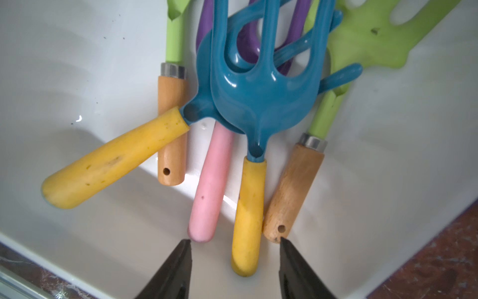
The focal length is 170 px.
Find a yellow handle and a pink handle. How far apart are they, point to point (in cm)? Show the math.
Yellow handle: pixel (248, 211), depth ~ 12.9 cm
Pink handle: pixel (209, 196), depth ~ 13.6 cm
Gap across the image ~ 3.2 cm
Depth gap = 13.6 - 12.9 = 0.7 cm
Total distance = sqrt(gap across the image**2 + depth gap**2) = sqrt(3.2**2 + 0.7**2) = 3.3 cm
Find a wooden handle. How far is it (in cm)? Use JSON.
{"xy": [292, 191], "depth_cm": 12.9}
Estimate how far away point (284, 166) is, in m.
0.145
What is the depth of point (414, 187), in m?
0.083
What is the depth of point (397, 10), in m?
0.106
